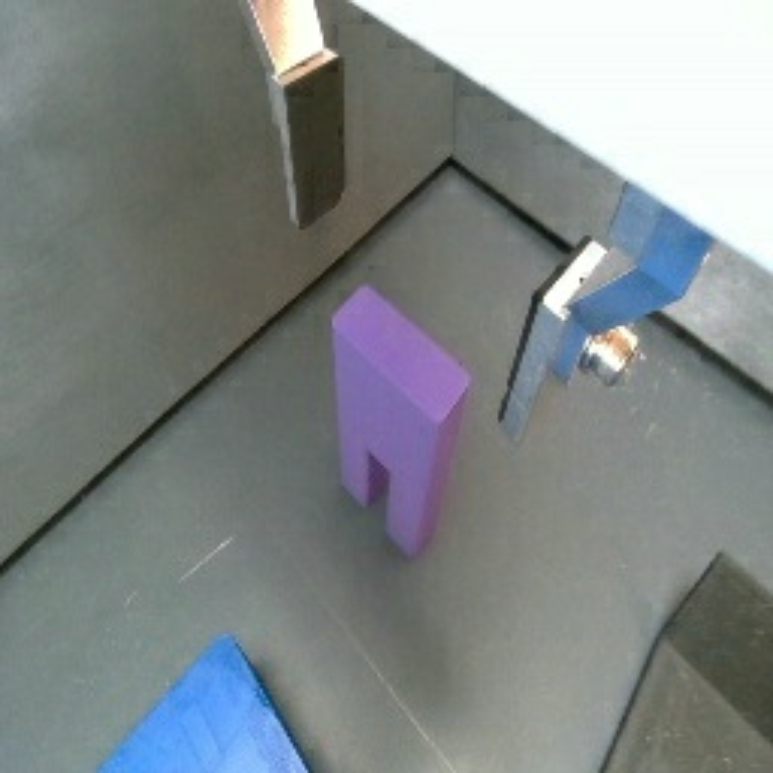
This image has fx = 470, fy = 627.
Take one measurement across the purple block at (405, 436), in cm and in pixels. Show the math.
Real span ≈ 10.0 cm
Edges: (398, 313), (413, 554)
Span in the image = sqrt((413 - 398)^2 + (554 - 313)^2) = 241 px
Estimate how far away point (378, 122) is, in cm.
33.9
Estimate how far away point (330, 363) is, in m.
0.297
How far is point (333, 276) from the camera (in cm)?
33.0
